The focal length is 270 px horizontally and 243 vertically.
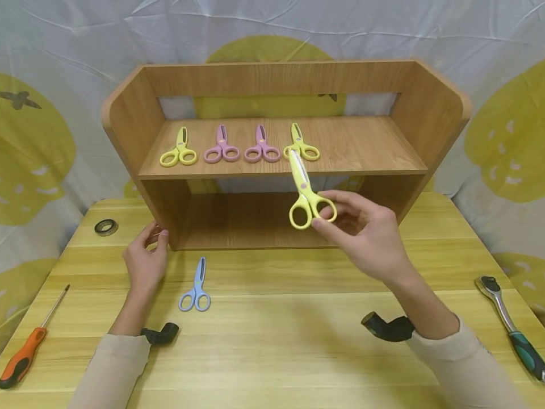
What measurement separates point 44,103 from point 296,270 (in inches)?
25.70

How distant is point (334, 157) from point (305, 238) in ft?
0.84

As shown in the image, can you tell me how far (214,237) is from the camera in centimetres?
64.6

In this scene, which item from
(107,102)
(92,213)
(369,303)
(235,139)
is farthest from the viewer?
(92,213)

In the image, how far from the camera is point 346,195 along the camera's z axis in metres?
0.35

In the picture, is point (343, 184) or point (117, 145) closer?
point (117, 145)

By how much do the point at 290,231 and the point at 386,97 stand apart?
38.3cm

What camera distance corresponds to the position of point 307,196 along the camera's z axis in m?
0.37

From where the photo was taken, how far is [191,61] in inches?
19.18

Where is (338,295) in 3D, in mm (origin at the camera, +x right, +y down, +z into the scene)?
(138, 213, 570)

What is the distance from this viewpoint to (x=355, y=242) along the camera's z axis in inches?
12.91

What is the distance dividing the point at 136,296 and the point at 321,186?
0.53 meters

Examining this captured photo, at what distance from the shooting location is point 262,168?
449 millimetres

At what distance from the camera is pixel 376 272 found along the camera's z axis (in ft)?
1.06

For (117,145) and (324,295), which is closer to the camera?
(117,145)

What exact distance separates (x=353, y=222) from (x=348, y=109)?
0.32 metres

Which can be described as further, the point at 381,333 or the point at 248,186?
the point at 248,186

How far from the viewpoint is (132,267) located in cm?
48.6

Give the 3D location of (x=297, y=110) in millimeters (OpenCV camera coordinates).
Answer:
(52, -220, 572)

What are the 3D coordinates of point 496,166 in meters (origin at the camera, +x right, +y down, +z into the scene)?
(0.526, -0.098, 0.650)

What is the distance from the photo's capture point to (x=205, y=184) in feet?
2.43

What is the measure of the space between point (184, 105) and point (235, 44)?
17.6 cm

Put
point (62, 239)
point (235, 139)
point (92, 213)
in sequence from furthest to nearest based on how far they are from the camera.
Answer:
point (92, 213)
point (62, 239)
point (235, 139)
